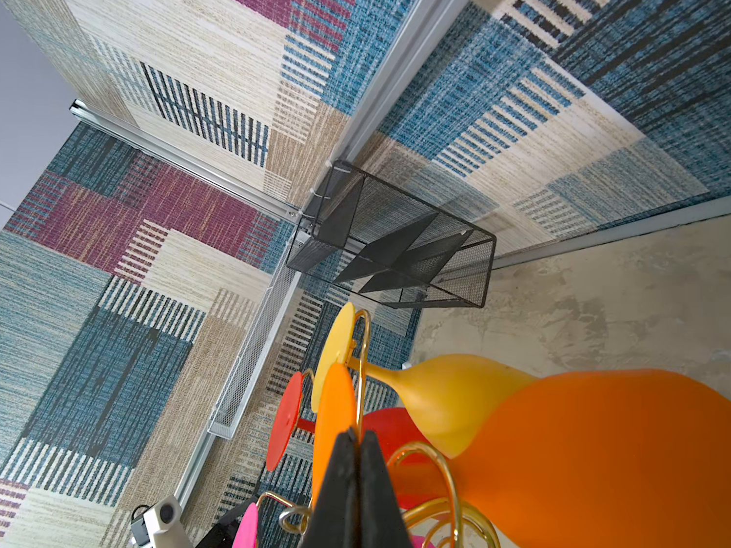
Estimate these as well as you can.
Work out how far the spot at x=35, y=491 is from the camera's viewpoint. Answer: 62.1 cm
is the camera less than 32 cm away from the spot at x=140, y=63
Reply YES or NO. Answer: NO
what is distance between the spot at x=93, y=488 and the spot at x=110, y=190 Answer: 59.0 cm
